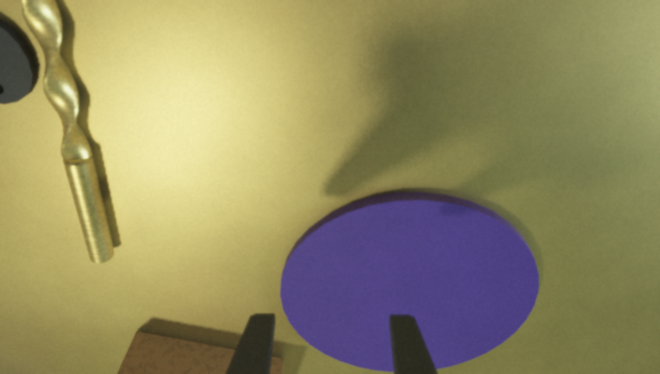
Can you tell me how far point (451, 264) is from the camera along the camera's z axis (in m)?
0.15

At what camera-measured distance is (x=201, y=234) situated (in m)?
0.15

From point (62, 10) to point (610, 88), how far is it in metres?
0.14

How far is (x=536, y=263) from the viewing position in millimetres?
156

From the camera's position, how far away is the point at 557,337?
7.05 inches

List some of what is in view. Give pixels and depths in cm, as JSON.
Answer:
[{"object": "coaster", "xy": [412, 273], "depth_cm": 15.5}]

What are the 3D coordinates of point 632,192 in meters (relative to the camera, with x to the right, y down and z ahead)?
(0.091, 0.002, 0.137)

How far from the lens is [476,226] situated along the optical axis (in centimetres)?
14.2

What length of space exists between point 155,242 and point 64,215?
3.0 centimetres

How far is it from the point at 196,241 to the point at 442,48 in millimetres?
100

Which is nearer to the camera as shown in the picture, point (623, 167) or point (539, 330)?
point (623, 167)

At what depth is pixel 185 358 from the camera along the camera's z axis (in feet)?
0.60

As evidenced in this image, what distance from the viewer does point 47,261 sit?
0.543 ft

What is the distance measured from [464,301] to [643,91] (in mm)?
86

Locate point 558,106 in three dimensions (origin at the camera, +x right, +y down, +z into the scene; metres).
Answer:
(0.061, -0.021, 0.122)

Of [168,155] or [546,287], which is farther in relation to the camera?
[546,287]

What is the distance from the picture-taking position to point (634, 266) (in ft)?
0.51

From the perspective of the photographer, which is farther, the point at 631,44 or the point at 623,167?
the point at 623,167
